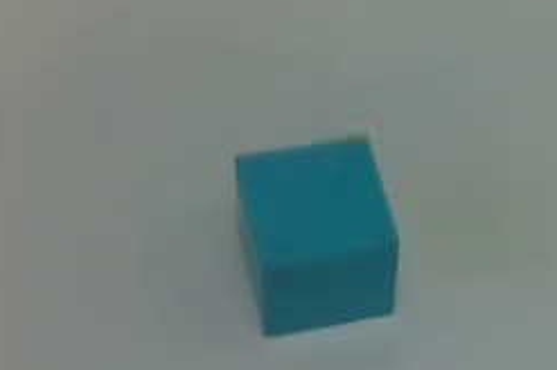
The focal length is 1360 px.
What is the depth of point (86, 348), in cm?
38.2
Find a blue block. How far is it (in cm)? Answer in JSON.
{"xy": [316, 224], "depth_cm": 36.9}
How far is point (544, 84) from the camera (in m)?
0.455
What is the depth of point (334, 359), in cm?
38.5
